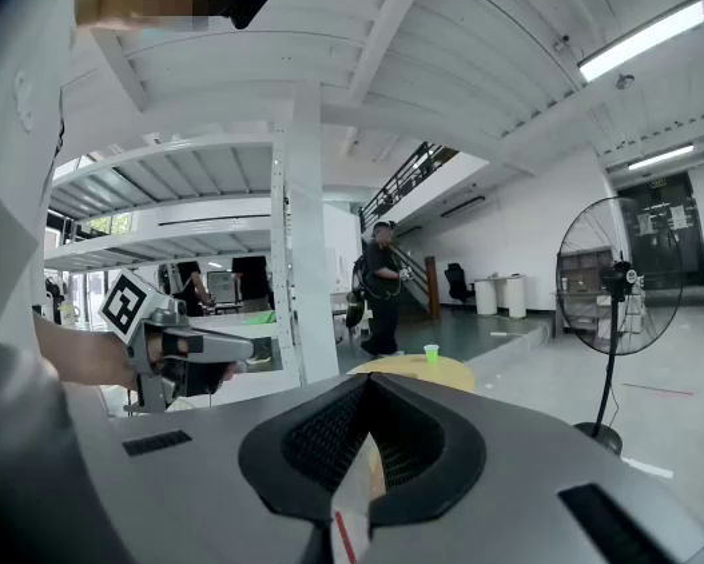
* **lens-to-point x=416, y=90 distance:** 1.4 m
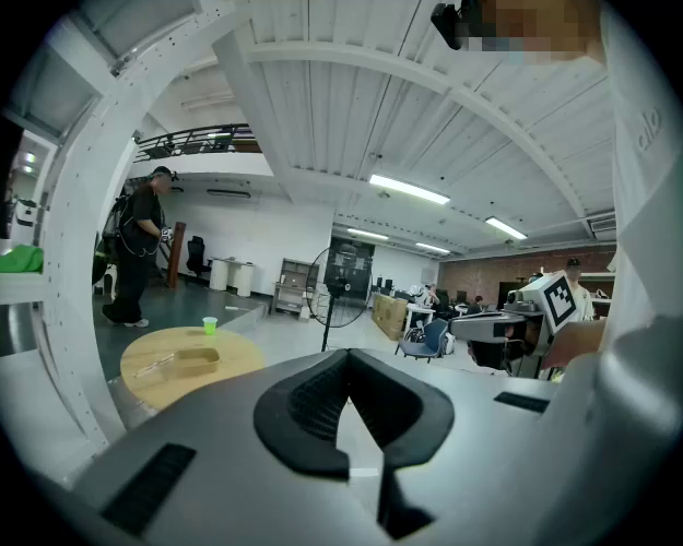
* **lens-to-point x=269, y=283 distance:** 3.8 m
